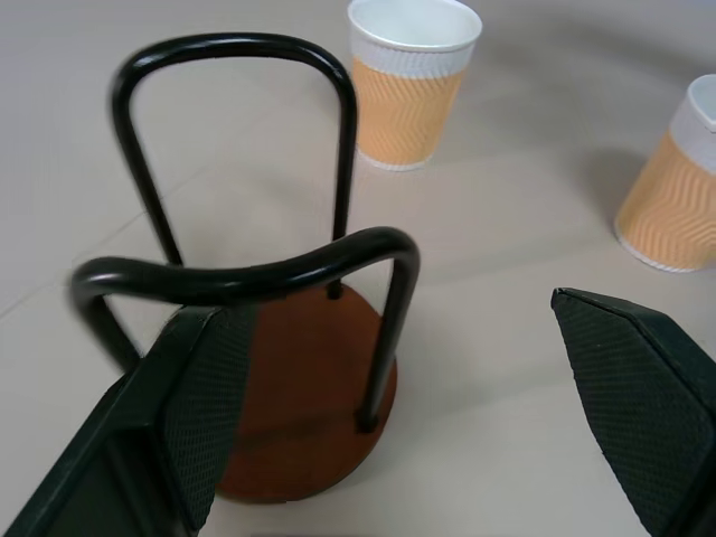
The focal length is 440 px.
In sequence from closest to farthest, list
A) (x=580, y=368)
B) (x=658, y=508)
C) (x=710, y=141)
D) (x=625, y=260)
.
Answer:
(x=658, y=508)
(x=580, y=368)
(x=710, y=141)
(x=625, y=260)

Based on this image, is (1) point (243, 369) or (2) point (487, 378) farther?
(2) point (487, 378)

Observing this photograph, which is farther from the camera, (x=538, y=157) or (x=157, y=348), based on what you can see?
(x=538, y=157)

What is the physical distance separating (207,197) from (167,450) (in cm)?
22.7

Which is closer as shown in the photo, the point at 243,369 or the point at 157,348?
the point at 157,348

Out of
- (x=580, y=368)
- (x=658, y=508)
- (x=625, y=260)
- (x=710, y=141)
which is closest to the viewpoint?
(x=658, y=508)

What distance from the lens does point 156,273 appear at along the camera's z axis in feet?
0.234

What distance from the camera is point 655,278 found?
0.833 feet

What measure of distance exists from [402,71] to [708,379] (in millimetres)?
215

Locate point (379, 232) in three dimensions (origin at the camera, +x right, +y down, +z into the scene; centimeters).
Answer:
(0.4, -0.7, 8.5)

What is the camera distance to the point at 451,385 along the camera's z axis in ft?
0.654

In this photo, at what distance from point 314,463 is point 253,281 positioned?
0.408ft

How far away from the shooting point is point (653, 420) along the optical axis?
0.226ft

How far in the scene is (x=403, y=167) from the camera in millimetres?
292

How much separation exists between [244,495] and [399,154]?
211mm

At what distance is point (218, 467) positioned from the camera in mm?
77

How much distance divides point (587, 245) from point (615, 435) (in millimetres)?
212

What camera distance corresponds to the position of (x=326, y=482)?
6.58 inches

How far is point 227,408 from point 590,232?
258mm

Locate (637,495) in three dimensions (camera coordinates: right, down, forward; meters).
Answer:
(0.047, 0.038, 0.073)

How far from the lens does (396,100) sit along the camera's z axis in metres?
0.251

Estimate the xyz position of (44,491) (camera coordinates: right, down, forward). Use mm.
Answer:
(-38, 27, 53)

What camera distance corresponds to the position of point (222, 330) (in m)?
0.081
